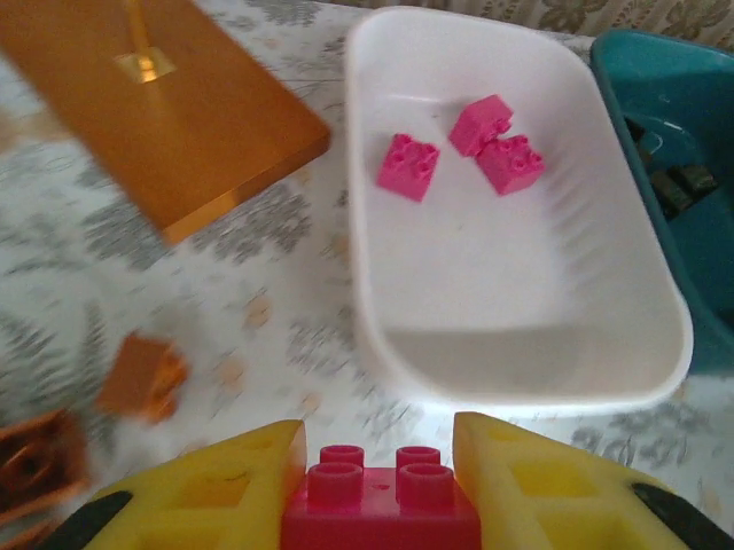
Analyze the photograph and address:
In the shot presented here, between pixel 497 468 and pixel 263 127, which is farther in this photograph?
pixel 263 127

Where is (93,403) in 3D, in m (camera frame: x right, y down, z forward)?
(-0.126, 0.058, 0.201)

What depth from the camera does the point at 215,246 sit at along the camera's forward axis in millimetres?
247

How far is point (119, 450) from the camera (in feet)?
0.64

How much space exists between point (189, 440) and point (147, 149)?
157 mm

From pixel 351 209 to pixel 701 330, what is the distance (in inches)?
7.05

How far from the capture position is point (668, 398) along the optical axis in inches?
10.48

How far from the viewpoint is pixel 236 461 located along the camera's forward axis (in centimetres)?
7.3

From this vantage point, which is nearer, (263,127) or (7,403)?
(7,403)

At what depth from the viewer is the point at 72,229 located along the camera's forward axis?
234 millimetres

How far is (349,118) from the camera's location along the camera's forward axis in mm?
221

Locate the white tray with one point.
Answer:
[390, 344]

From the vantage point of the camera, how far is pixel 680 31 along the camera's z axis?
0.46m

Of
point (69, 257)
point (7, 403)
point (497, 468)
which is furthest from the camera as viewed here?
point (69, 257)

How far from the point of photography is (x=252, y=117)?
271mm

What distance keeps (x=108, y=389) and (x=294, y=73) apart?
24.3cm

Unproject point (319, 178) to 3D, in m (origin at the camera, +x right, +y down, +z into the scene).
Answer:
(-0.033, -0.062, 0.283)

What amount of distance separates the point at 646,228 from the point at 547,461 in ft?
0.68
